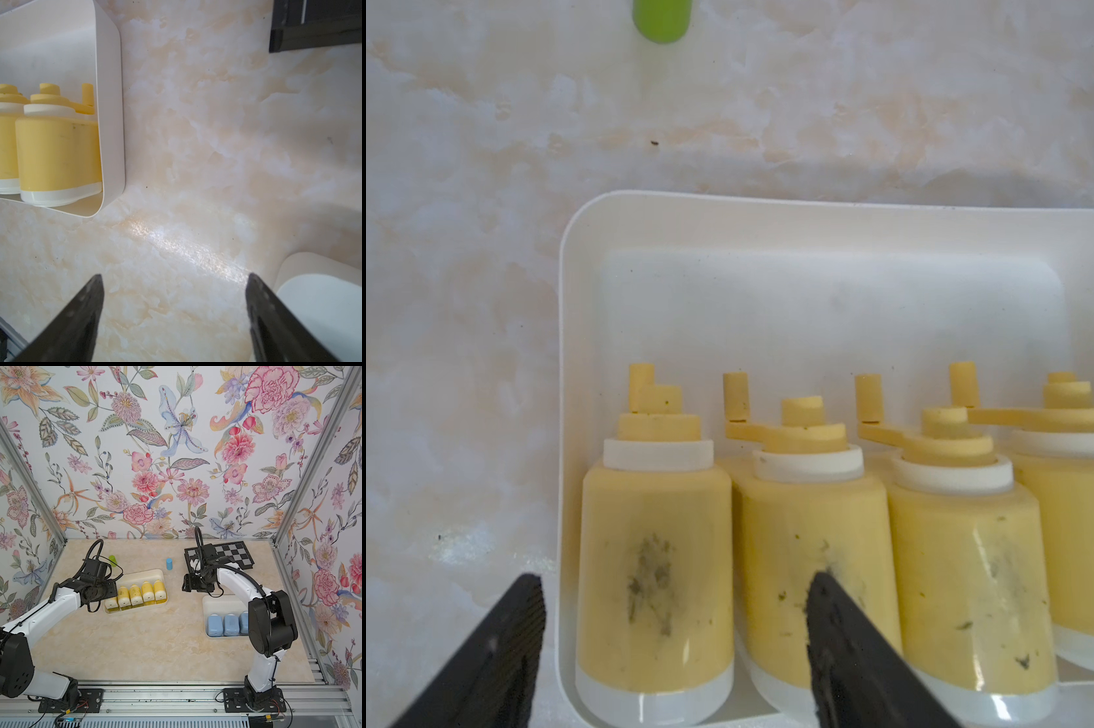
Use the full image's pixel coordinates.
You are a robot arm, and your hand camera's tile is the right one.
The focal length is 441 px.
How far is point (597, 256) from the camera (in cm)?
20.5
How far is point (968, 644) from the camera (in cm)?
12.5
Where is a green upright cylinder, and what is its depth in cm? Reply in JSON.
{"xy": [663, 3], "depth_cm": 20.5}
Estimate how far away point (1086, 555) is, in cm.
13.7
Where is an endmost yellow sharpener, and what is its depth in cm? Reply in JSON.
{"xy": [654, 553], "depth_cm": 11.6}
